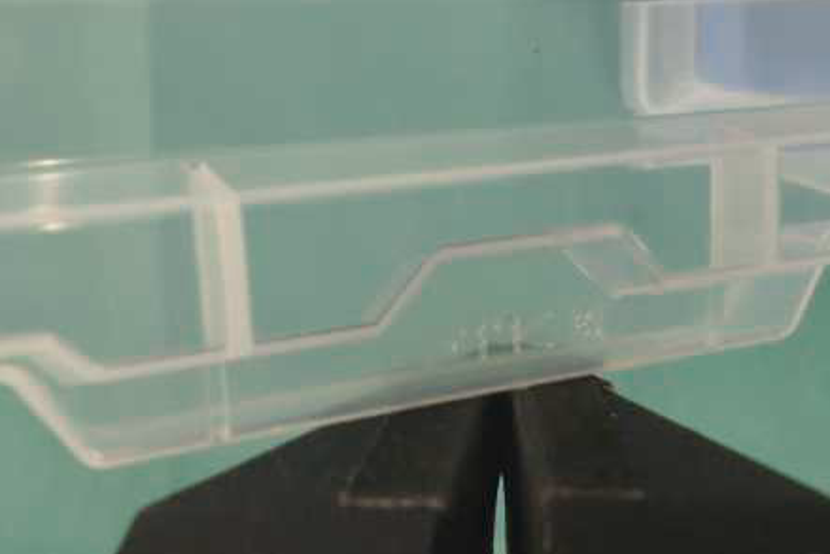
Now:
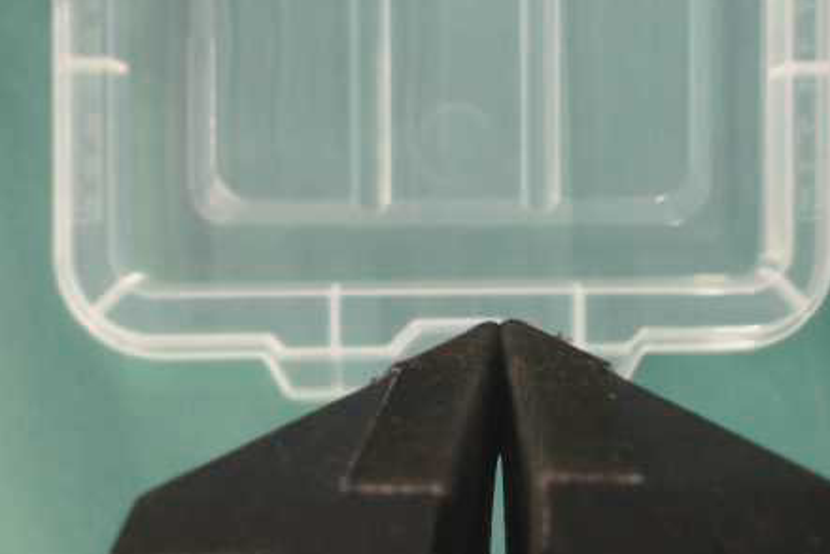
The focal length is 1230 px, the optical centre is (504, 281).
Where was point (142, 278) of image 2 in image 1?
out of view
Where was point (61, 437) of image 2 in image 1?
out of view
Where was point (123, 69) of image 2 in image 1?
out of view
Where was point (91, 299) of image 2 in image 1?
out of view
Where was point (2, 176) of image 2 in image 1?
out of view
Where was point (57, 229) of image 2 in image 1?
out of view
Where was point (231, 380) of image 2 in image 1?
out of view
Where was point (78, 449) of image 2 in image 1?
out of view
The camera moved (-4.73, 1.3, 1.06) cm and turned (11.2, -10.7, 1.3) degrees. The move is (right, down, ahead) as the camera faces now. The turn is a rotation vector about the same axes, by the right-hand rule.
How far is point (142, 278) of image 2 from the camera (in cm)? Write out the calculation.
Same point in image 1: out of view, so can't triangulate
Estimated depth ≈ 30.3 cm
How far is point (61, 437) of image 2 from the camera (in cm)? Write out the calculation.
Same point in image 1: out of view, so can't triangulate
Estimated depth ≈ 30.4 cm
